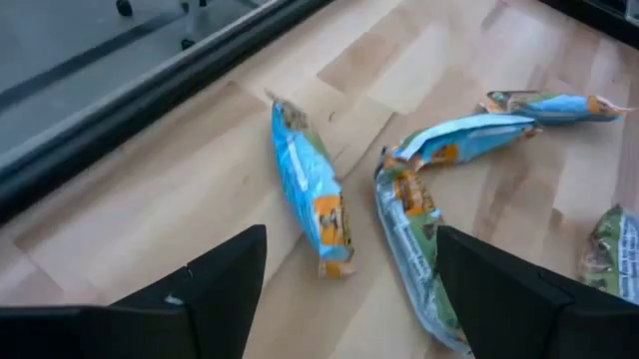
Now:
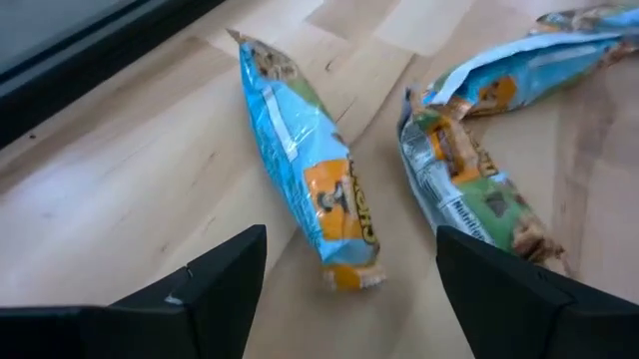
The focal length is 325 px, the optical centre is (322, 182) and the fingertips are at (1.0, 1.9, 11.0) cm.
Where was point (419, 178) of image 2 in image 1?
[384, 209]
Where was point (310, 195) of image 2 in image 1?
[315, 216]
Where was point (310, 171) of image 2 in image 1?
[315, 200]
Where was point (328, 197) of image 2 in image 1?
[326, 218]
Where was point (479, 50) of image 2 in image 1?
[439, 119]
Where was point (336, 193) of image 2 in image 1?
[331, 217]
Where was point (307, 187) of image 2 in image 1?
[313, 211]
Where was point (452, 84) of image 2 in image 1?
[414, 146]
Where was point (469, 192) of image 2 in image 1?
[414, 222]
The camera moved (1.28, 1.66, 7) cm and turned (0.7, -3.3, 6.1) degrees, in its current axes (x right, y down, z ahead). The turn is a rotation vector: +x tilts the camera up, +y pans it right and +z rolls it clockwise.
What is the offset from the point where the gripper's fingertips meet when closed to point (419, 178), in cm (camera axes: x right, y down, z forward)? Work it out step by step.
Same point in image 1: (384, 209)
Lens distortion: small
Without the rotation = (384, 209) rotated by (-0.7, 3.3, -6.1) degrees = (406, 206)
Parallax in y = 206 − 178 = 28 px
Pixels from centre = 206 − 182 = 24 px
Depth = (focal length × move down − pixels from centre × move ahead) / parallax = (325 × 1.66 − 24 × 7) / 28 = (539.5 − 168) / 28 = 371.5 / 28 = 13.3 cm
Right of the camera = (x − centre x) × depth / focal length = (419 − 322) × 13.3 / 325 = 4.0 cm
Down from the camera = (y − centre y) × depth / focal length = (178 − 182) × 13.3 / 325 = -0.2 cm
Offset = (right, down, depth) − fingertips = (4.0, -0.2, 13.3) − (1.0, 1.9, 11.0) = (3.0, -2.1, 2.3) cm
If I closed now, would that point be between the fingertips? no
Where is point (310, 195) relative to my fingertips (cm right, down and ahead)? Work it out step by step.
Same point in image 1: (315, 216)
Lens distortion: small
Without the rotation = (315, 216) rotated by (-0.7, 3.3, -6.1) degrees = (338, 220)
Parallax in x = 338 − 310 = 28 px
Pixels from centre = 338 − 322 = 16 px
Depth = (focal length × move right − pixels from centre × move ahead) / parallax = (325 × 1.28 − 16 × 7) / 28 = (416 − 112) / 28 = 304 / 28 = 10.9 cm
Right of the camera = (x − centre x) × depth / focal length = (310 − 322) × 10.9 / 325 = -0.4 cm
Down from the camera = (y − centre y) × depth / focal length = (195 − 182) × 10.9 / 325 = 0.4 cm
Offset = (right, down, depth) − fingertips = (-0.4, 0.4, 10.9) − (1.0, 1.9, 11.0) = (-1.4, -1.5, -0.1) cm
If I closed now, would that point be between the fingertips? maybe
